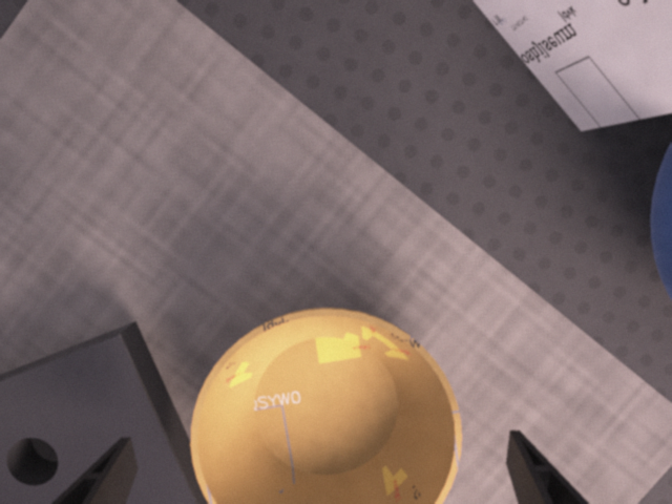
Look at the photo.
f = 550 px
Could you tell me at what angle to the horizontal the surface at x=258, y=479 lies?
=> 54°.
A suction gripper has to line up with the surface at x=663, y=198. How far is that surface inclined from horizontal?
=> 75°.
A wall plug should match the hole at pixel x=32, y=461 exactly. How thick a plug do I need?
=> 1.6 centimeters.
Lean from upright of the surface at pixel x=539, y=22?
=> 0°.
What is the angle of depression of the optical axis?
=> 83°.
